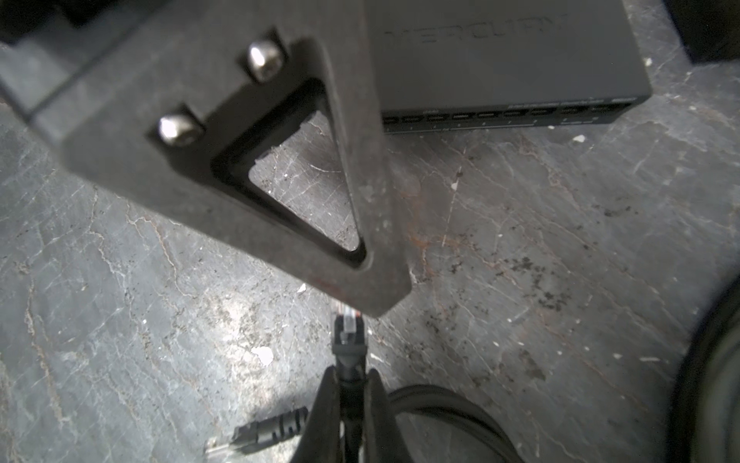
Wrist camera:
Teleop question: on the wrist feed, do I drive up or down to aim at the switch at [500, 59]?
Answer:
up
How far to go forward till I'm level with the switch at [500, 59]? Report lengths in inches. Roughly is fine.
Answer:
4 inches
Am I to the right of the switch at [500, 59], meaning I should slide left?
Answer:
no
